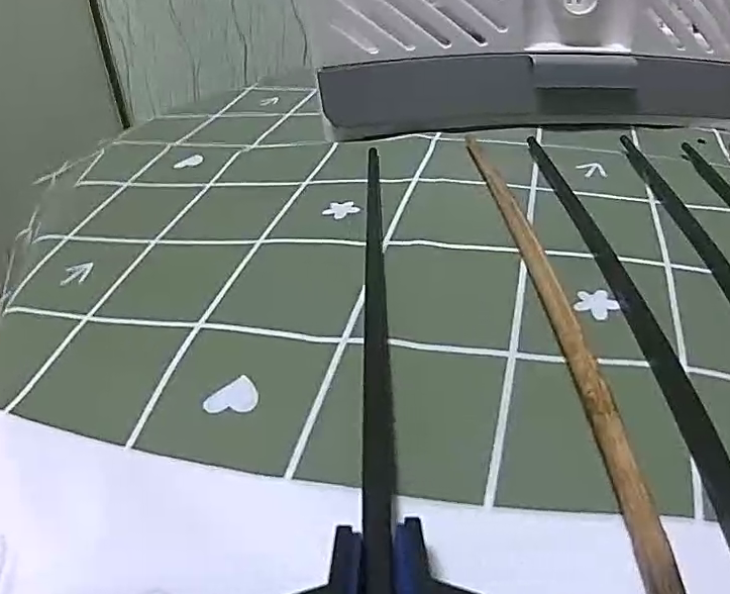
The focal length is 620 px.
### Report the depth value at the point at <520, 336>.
Around 7 inches.

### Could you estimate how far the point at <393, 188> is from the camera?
Around 10 inches.

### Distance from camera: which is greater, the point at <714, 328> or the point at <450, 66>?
The point at <450, 66>.

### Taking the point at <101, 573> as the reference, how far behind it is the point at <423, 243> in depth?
Around 4 inches.

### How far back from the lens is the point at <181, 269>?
Around 9 inches.

